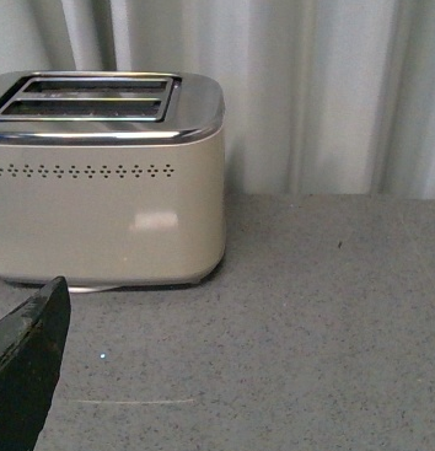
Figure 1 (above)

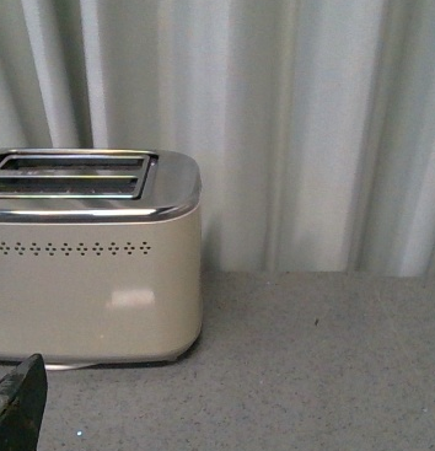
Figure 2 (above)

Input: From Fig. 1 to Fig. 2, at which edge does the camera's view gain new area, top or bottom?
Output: top
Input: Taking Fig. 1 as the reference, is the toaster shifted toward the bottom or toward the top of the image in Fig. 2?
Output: toward the bottom
